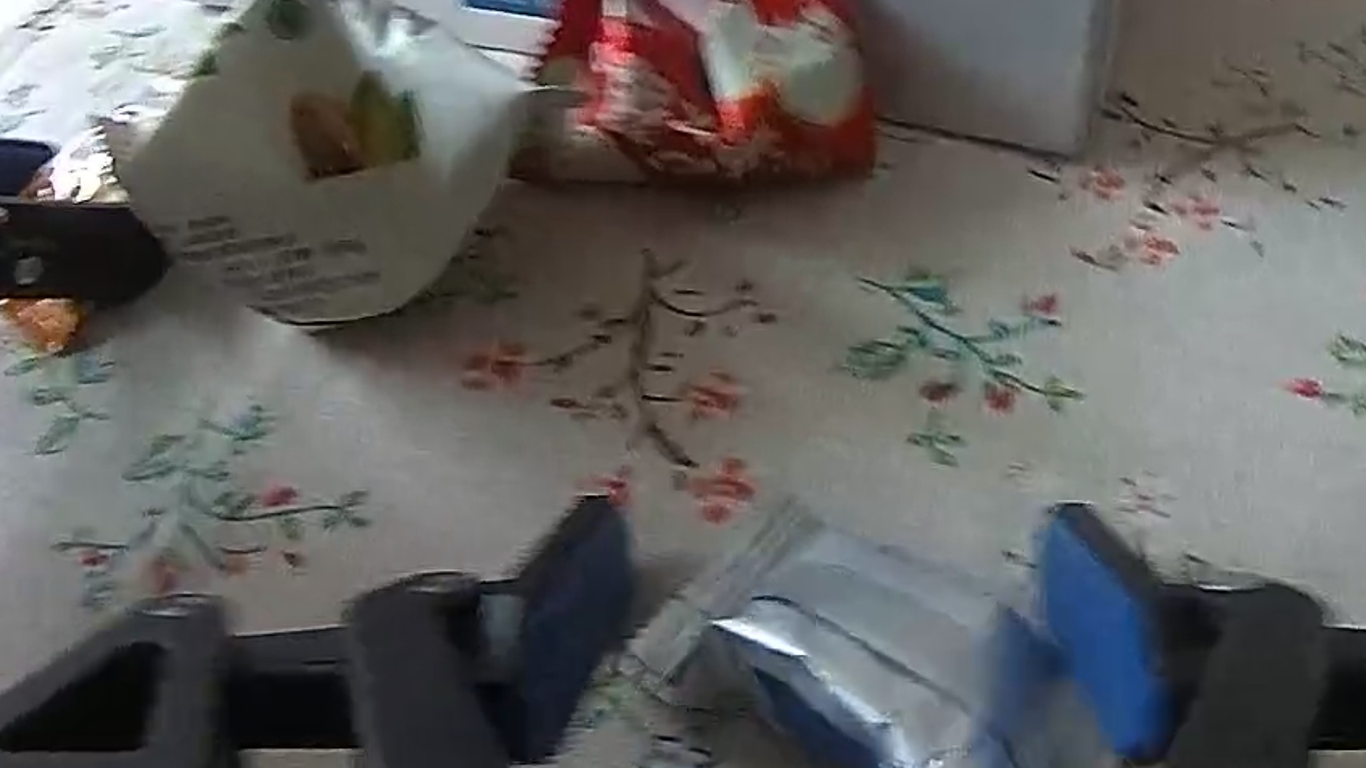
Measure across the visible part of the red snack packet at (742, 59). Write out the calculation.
Physical span ≈ 5.8 cm
Opposite edges: (541, 59), (862, 59)
Span in the image = 862 − 541 = 321 px
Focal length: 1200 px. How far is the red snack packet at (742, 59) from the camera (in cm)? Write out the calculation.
Depth = focal length × physical span ÷ span in the image = 1200 × 5.8 ÷ 321 = 21.7 cm
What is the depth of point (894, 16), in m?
0.224
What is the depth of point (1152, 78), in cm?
26.0
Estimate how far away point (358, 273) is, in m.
0.181
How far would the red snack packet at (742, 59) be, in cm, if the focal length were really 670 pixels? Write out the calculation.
Depth = focal length × physical span ÷ span in the image = 670 × 5.8 ÷ 321 = 12.1 cm
